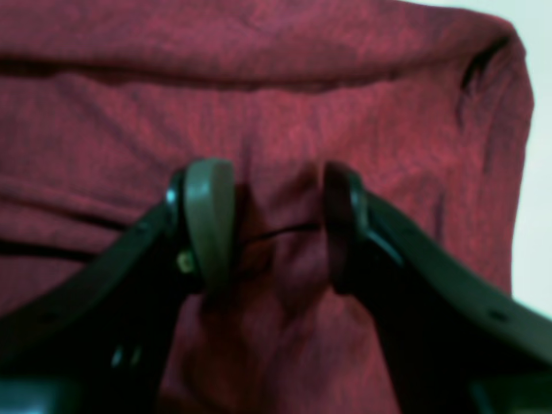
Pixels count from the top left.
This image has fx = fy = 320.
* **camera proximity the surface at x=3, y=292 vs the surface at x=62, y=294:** the surface at x=62, y=294
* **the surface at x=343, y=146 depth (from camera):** 0.121 m
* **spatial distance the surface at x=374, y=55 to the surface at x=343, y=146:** 0.040 m
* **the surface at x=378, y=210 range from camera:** 0.085 m
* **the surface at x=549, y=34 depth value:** 0.154 m
